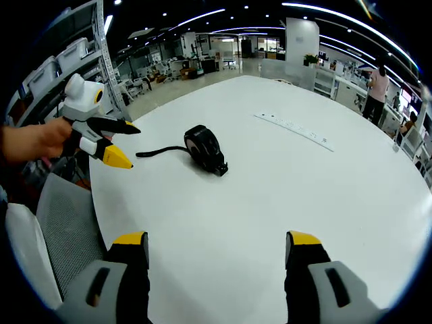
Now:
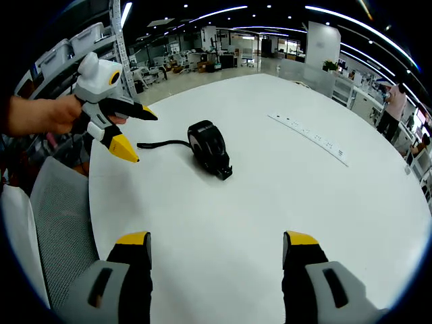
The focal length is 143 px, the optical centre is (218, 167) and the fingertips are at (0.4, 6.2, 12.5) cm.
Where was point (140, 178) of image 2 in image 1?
[142, 184]
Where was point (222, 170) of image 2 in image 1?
[219, 167]
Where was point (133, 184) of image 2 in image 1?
[136, 190]
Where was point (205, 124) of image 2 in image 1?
[199, 128]
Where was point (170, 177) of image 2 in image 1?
[172, 180]
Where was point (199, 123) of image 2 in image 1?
[194, 128]
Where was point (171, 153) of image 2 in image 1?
[170, 158]
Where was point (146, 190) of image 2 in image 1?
[150, 193]
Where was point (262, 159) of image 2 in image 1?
[253, 155]
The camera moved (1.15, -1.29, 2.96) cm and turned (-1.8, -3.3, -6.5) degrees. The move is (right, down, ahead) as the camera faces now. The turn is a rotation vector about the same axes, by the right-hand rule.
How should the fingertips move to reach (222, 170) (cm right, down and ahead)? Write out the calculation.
Match in image 1: (219, 167)
Lens distortion: small
Corrected for the turn = (219, 167) rotated by (1.8, 3.3, 6.5) degrees = (227, 163)
Disparity in y = 163 - 170 = -7 px, too small to triangulate
Depth by eye ~ 26.2 cm
Right of the camera = (x - centre x) * depth / focal length = (222 - 218) * 26.2 / 143 = 0.7 cm
Down from the camera = (y - centre y) * depth / focal length = (170 - 167) * 26.2 / 143 = 0.5 cm
Offset = (right, down, depth) - fingertips = (0.7, 0.5, 26.2) - (0.4, 6.2, 12.5) = (0.3, -5.7, 13.7) cm
Would the fingertips close on that exact spot? no
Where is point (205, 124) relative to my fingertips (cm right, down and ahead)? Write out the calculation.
Match in image 1: (199, 128)
Lens distortion: small
Corrected for the turn = (199, 128) rotated by (1.8, 3.3, 6.5) degrees = (212, 122)
Disparity in x = 212 - 205 = 7 px, too small to triangulate
Depth by eye ~ 24.8 cm
Right of the camera ~ -2.4 cm
Down from the camera ~ -7.7 cm
Offset = (right, down, depth) - fingertips = (-2.4, -7.7, 24.8) - (0.4, 6.2, 12.5) = (-2.8, -13.9, 12.3) cm
Would the fingertips close on that exact spot? no
